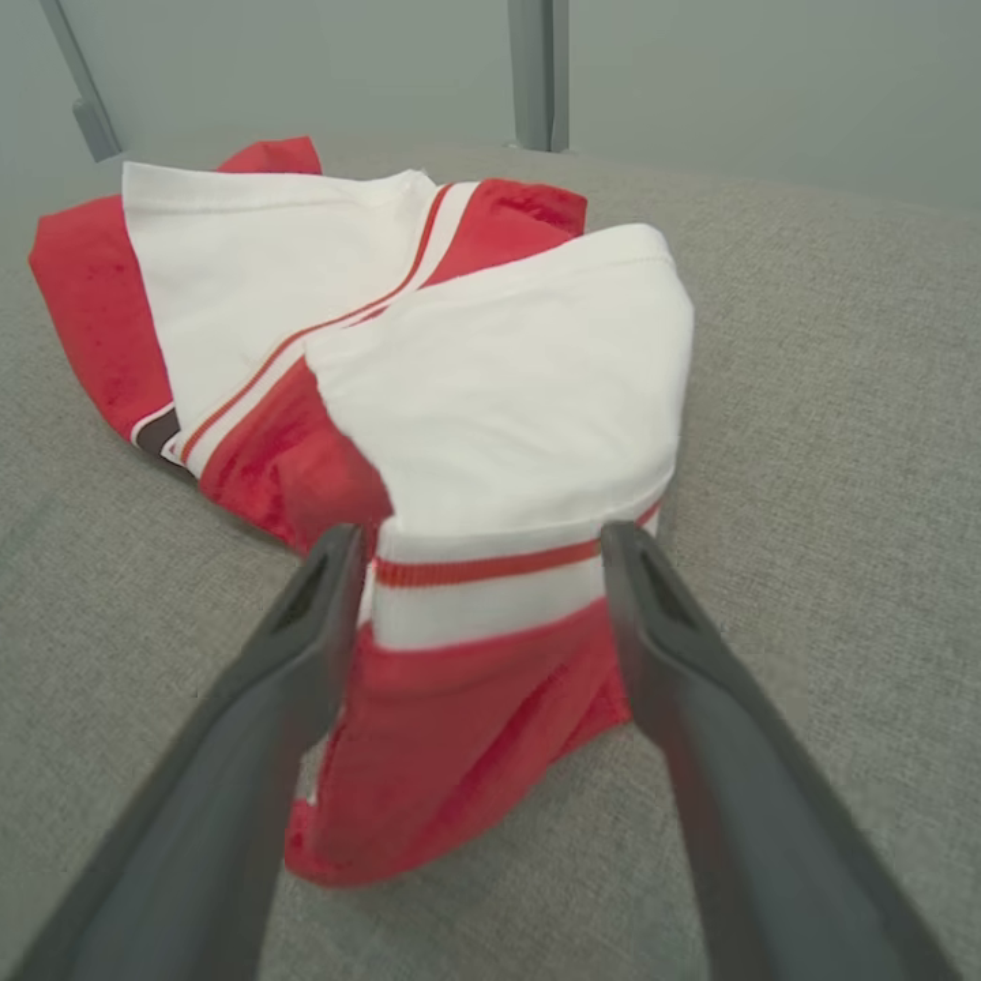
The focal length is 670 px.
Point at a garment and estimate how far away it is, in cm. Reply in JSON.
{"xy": [388, 352], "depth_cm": 17.2}
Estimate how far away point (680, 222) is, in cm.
30.9
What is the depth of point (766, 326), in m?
0.24
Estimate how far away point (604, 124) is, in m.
0.67
